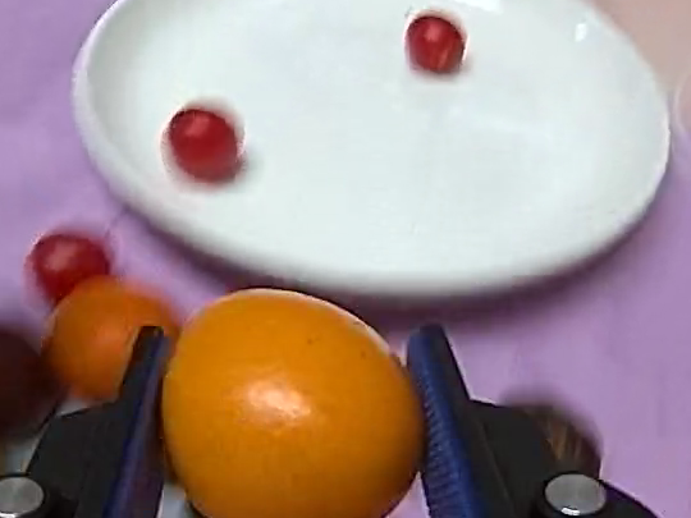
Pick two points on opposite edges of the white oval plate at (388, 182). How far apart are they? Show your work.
True span ≈ 24.9 cm
Edge pixels: (75, 78), (668, 150)
Span in the image = sqrt((668 - 75)^2 + (150 - 78)^2) = 597 px
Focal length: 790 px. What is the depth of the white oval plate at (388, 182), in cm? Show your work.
Depth = focal length * true span / span in the image = 790 * 24.9 / 597 = 32.9 cm
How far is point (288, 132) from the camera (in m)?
0.343
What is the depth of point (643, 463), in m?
0.226
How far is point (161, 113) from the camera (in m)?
0.346
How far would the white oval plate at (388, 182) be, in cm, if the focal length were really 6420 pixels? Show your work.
Depth = focal length * true span / span in the image = 6420 * 24.9 / 597 = 267.8 cm
